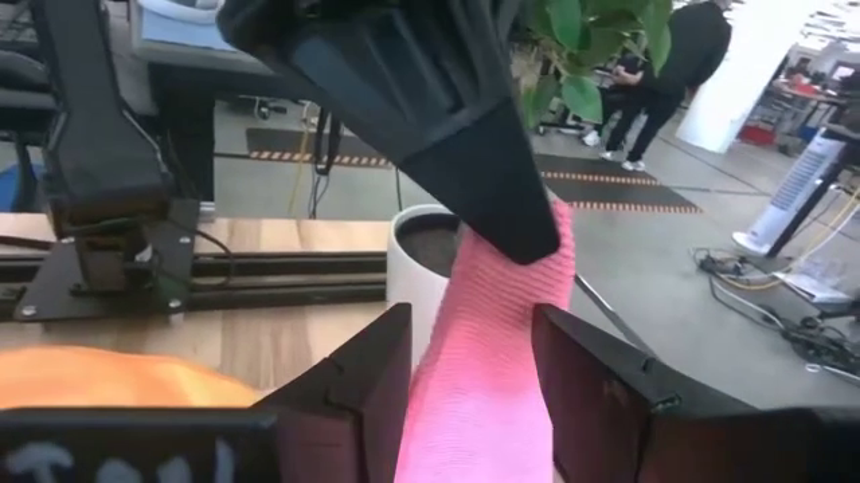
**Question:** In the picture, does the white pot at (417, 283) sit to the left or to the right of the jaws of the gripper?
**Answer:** left

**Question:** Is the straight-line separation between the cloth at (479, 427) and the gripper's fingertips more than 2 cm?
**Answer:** yes

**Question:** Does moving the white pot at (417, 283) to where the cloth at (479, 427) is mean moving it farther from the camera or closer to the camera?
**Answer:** closer

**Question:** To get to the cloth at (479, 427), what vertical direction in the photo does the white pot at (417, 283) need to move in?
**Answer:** down

